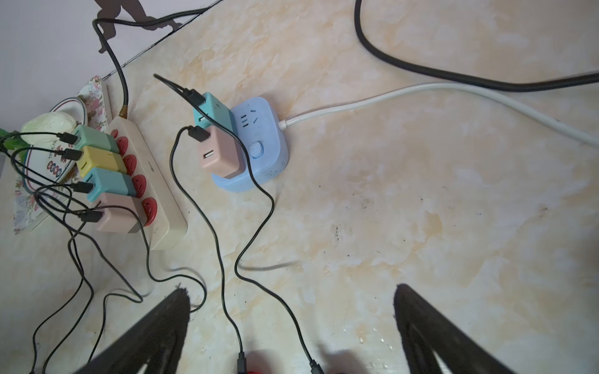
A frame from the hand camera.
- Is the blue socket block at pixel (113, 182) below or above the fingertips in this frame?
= above
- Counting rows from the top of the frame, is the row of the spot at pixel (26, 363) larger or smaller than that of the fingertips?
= larger
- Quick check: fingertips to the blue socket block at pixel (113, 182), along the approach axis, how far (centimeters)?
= 18.0
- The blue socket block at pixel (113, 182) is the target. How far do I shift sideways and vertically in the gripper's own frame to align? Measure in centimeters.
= 23.6 to the left, 3.8 down
